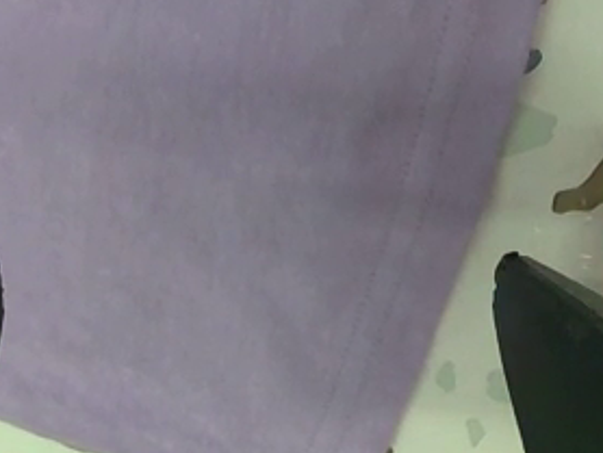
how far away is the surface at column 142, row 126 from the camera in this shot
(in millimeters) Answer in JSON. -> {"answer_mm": 213}
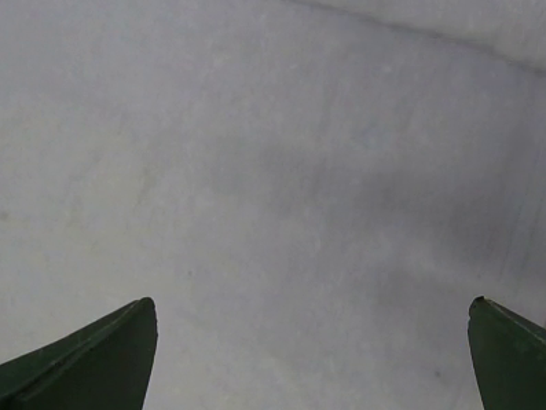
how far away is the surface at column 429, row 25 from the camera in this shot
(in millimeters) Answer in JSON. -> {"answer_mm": 178}
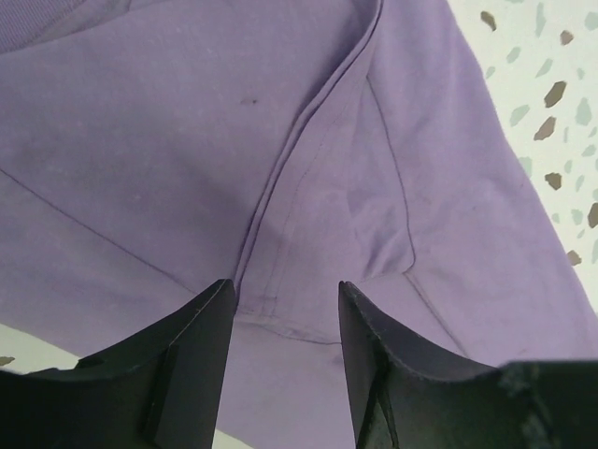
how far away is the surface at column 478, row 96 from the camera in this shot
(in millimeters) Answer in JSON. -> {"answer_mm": 219}
